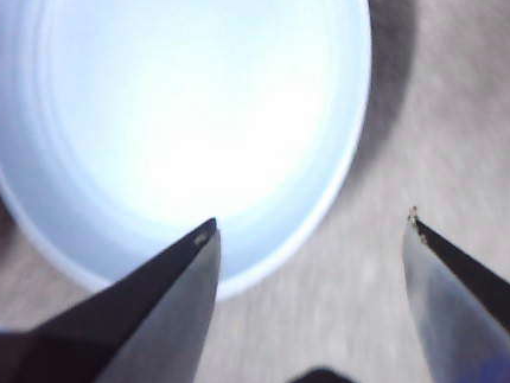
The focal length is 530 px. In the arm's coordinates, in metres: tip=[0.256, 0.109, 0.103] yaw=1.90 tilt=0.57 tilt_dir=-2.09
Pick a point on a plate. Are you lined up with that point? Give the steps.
Plate: pixel (173, 40)
Going straight down, the gripper lands at: (406, 215)
Error right in the image ≈ -0.109 m
Error up in the image ≈ 0.075 m
Image right, in the arm's axes = (cos(yaw), sin(yaw)) = (cos(1.90), sin(1.90)) = (-0.323, 0.946)
Image up, in the arm's axes = (-sin(yaw), cos(yaw)) = (-0.946, -0.323)
Move = error right × image right + error up × image up = -0.109 × (-0.323, 0.946) + 0.075 × (-0.946, -0.323) = (-0.036, -0.127) m
Goal = tip + move = (0.256, 0.109) + (-0.036, -0.127) = (0.220, -0.018) m
Distance to move = √((-0.036)² + (-0.127)²) = 0.132 m
Lined up (within 0.02 m)? 0.132 ≥ 0.02, so no
